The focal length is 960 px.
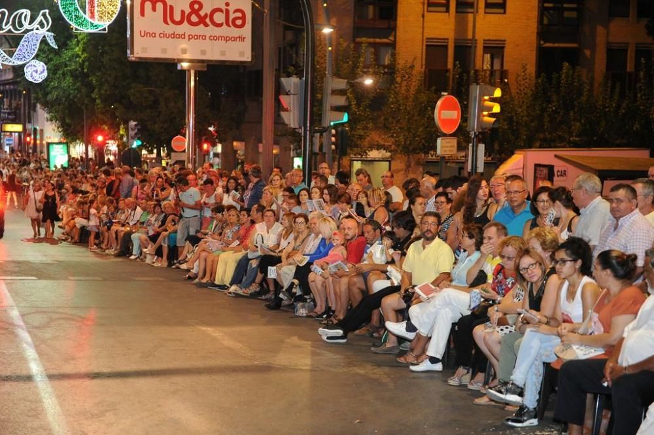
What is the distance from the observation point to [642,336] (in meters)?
6.97

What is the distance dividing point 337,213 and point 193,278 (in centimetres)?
388

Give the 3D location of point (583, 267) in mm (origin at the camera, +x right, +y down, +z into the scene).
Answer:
(2204, 428, 8242)

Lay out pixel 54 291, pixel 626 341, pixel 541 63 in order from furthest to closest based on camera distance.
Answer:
pixel 541 63 > pixel 54 291 > pixel 626 341

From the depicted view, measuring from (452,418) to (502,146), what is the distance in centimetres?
3020

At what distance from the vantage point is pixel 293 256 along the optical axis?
46.0ft

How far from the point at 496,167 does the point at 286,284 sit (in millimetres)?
26790

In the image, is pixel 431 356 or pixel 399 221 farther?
pixel 399 221

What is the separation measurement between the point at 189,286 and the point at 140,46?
28.7 feet

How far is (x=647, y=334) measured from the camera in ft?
22.8

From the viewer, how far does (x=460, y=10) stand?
39.5m

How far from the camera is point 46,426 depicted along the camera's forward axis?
24.8ft

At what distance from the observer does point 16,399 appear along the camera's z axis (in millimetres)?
8312

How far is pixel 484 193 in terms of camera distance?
1205 centimetres

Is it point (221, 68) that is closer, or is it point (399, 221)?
point (399, 221)

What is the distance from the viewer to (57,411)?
7.97m

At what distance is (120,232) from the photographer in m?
22.3

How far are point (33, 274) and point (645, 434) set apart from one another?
43.2 feet

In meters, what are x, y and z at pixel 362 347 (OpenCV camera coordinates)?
(0.42, 1.53, 11.23)

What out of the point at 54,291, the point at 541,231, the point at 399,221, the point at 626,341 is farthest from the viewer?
the point at 54,291

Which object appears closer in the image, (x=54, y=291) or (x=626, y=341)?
(x=626, y=341)

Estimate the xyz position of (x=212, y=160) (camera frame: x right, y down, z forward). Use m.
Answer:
(-6.41, -3.20, 53.78)

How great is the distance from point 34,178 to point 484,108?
28440 mm
